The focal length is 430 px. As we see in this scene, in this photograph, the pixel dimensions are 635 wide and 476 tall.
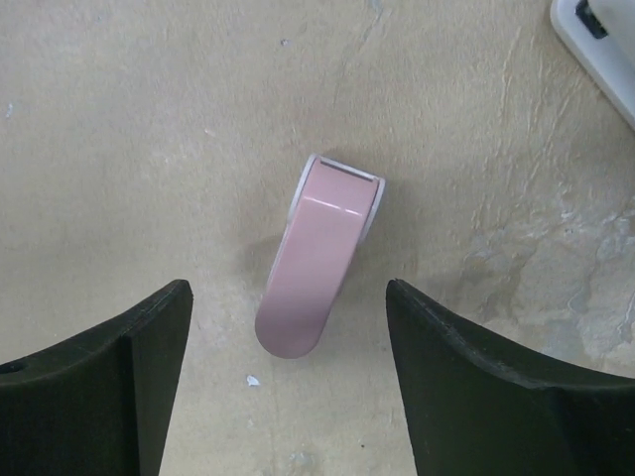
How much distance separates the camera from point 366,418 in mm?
188

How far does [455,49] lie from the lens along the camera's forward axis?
0.491 feet

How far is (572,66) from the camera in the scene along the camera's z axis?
148 millimetres

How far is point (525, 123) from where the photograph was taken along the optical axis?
6.04 inches

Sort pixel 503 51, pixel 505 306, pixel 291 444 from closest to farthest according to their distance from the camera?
pixel 503 51 < pixel 505 306 < pixel 291 444

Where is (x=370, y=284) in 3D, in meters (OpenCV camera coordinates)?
(0.021, 0.018, 0.173)

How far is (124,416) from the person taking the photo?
0.088 metres

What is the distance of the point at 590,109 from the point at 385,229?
80mm

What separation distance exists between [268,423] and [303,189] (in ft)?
0.382

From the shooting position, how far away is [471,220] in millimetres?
163

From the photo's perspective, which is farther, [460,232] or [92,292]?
[92,292]

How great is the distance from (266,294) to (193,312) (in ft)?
0.186

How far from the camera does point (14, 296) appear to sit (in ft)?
0.625

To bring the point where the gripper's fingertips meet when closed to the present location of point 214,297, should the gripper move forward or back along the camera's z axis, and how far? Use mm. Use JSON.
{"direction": "forward", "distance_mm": 32}

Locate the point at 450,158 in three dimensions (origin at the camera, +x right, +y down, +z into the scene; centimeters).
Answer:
(4.8, -2.9, 15.9)

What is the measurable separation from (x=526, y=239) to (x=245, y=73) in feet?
0.394

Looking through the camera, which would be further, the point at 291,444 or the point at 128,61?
the point at 291,444

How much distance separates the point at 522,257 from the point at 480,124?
5.2cm

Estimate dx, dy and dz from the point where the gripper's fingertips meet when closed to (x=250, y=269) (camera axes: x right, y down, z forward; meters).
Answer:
(-0.017, -0.005, 0.027)

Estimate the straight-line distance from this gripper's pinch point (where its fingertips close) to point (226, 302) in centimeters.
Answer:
4.4

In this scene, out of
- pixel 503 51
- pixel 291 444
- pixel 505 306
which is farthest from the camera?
pixel 291 444

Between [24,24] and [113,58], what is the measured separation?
38 mm

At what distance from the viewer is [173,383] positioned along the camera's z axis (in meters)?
0.125

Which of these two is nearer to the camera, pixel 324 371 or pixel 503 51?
pixel 503 51

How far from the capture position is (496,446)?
7.2 centimetres

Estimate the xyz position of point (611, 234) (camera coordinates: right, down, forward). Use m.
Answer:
(0.106, -0.001, 0.160)

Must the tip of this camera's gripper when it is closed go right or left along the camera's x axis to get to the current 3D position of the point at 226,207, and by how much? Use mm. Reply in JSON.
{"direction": "left", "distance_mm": 26}
